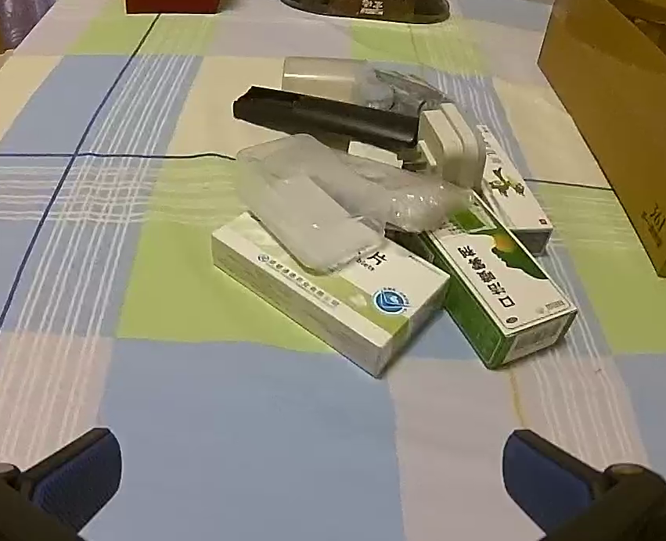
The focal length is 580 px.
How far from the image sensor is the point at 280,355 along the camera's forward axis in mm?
302

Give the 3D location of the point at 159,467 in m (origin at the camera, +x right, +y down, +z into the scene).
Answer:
(-0.080, 0.090, 0.250)

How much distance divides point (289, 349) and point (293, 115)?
8.31 inches

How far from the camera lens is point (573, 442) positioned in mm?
281

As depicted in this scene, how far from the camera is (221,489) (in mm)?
246

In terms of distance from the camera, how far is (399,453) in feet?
0.881

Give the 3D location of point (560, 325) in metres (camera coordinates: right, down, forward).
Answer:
(0.128, 0.030, 0.309)

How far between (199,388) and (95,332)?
70 millimetres

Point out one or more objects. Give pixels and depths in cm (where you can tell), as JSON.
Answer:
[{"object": "clear plastic case", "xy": [307, 205]}, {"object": "green medicine box", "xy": [507, 287], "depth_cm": 31.2}, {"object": "white medicine box", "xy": [331, 295], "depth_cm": 30.2}, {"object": "long black bar", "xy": [327, 115], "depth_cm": 43.5}, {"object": "table", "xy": [249, 459], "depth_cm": 25.9}]

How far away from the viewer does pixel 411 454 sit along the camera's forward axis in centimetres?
26.8

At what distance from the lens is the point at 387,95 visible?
0.447 m

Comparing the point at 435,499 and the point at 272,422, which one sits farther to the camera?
the point at 272,422

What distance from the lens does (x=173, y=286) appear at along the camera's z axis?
1.072 feet

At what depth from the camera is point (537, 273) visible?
323 millimetres

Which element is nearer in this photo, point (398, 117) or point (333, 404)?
point (333, 404)

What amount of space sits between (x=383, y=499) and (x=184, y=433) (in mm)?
98

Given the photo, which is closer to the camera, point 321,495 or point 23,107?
point 321,495

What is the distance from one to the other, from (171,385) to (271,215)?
0.116 metres
